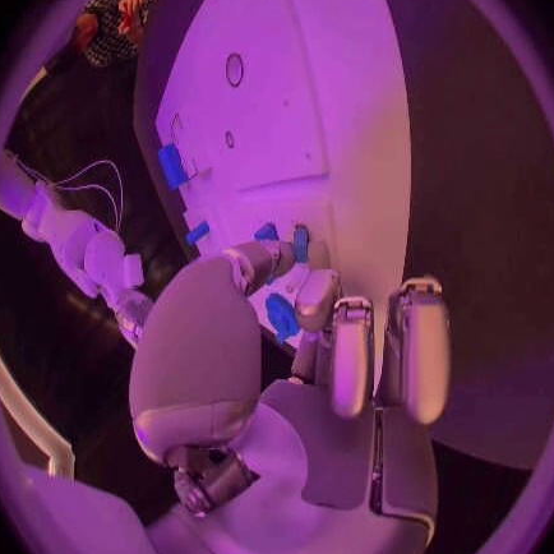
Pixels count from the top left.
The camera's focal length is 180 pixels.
Question: Need depth of pixel 195,161 from the camera. A rough figure will do.
Answer: 18 cm

Question: At what distance from the camera does pixel 411,259 appear? A rough figure will do.
Answer: 9 cm

Question: Which one is deeper in the image, pixel 252,207 or pixel 337,157?
Answer: pixel 252,207

Question: How far off is pixel 397,156 from whoever took this picture? A rough figure will do.
Answer: 7 cm

Question: What's the as-the-crow-flies distance from pixel 397,156 to pixel 411,259? A rough figure will do.
Answer: 5 cm

